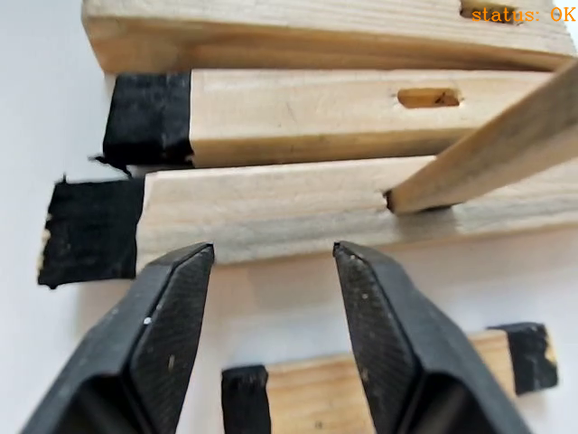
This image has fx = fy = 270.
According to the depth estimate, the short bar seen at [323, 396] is 9.7 cm from the camera.
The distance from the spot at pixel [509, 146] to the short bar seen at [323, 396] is 9.3 cm.
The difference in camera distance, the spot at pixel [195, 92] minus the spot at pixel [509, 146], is 5.0 cm.
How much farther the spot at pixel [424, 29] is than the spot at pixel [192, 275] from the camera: 4.4 cm.
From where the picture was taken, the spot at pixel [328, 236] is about 10.5 cm away.
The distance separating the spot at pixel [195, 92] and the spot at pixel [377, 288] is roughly 10.3 cm.
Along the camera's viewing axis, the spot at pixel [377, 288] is 6.6 cm out.
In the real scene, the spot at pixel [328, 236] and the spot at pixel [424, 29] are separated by 10.8 cm, point to point.
